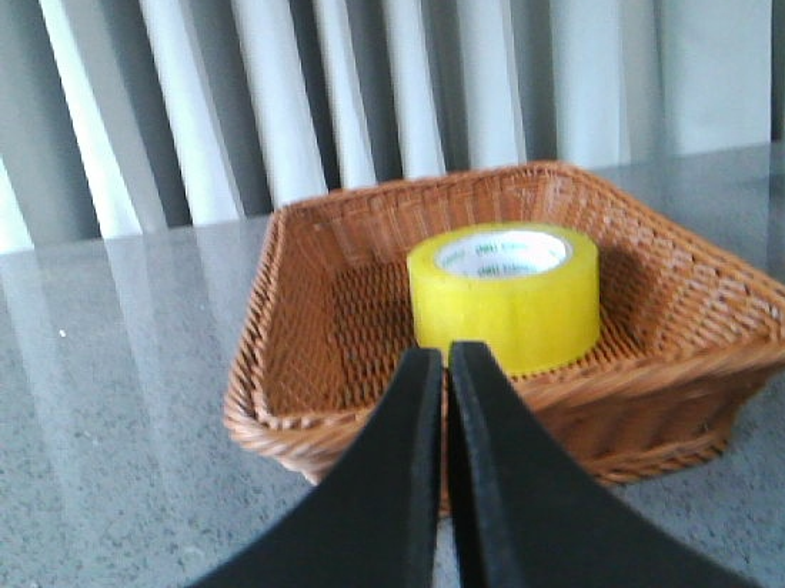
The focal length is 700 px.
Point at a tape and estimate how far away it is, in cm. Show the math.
Position in the image: (511, 284)
Edge pixels: (412, 303), (598, 295)
Span in pixels = sqrt((598 - 412)^2 + (303 - 295)^2) = 186 px
Physical span ≈ 10.4 cm
Depth = focal length * physical span / span in pixels = 700 * 10.4 / 186 = 39.1 cm
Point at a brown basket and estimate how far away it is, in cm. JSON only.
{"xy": [700, 327], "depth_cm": 34.8}
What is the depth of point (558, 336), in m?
0.369
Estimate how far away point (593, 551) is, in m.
0.061
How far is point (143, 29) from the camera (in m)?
0.730
